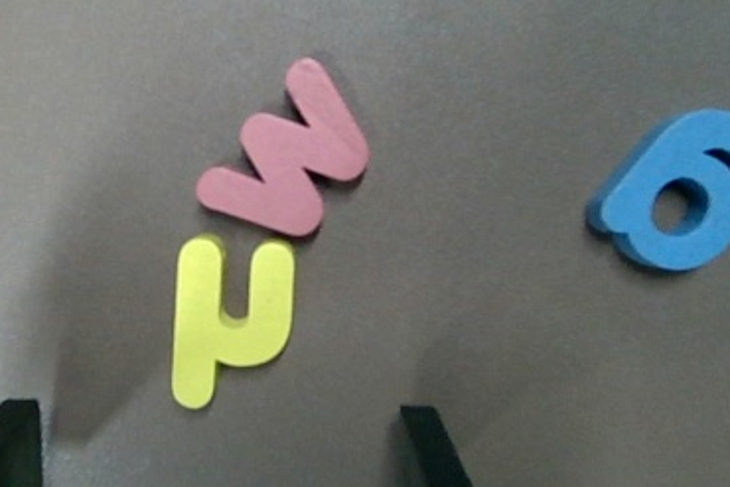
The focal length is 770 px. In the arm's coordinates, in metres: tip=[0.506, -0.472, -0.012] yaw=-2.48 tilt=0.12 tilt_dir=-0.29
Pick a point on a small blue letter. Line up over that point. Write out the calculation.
Small blue letter: pixel (709, 152)
Spot straight below the gripper: (218, 454)
Error right in the picture ≈ 0.099 m
Error up in the picture ≈ 0.064 m
Picture right, in the arm's axes = (cos(yaw), sin(yaw)) = (cos(-2.48), sin(-2.48)) = (-0.789, -0.614)
Picture up, in the arm's axes = (-sin(yaw), cos(yaw)) = (0.614, -0.789)
Move = error right × picture right + error up × picture up = 0.099 × (-0.789, -0.614) + 0.064 × (0.614, -0.789) = (-0.039, -0.111) m
Goal = tip + move = (0.506, -0.472) + (-0.039, -0.111) = (0.467, -0.583) m
Length of the move = √((-0.039)² + (-0.111)²) = 0.118 m
Lined up before the move (within 0.02 m)? 0.118 ≥ 0.02, so no
